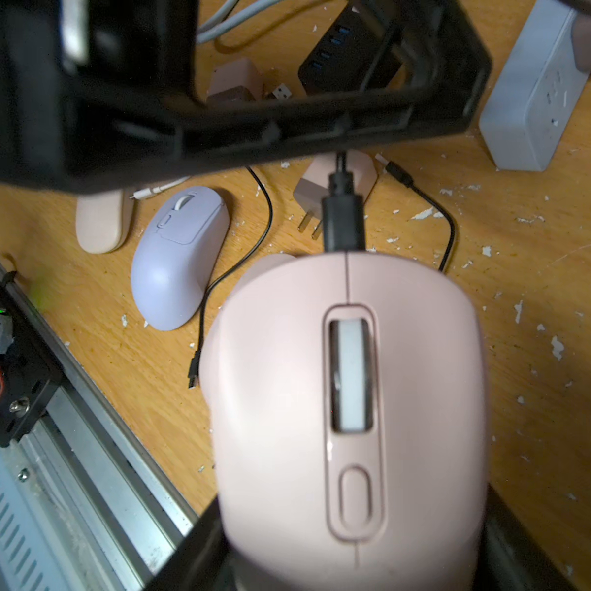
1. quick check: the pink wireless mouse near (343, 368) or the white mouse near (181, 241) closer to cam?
Should be the pink wireless mouse.
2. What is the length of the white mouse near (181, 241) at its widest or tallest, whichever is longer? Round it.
Best guess, 11 centimeters.
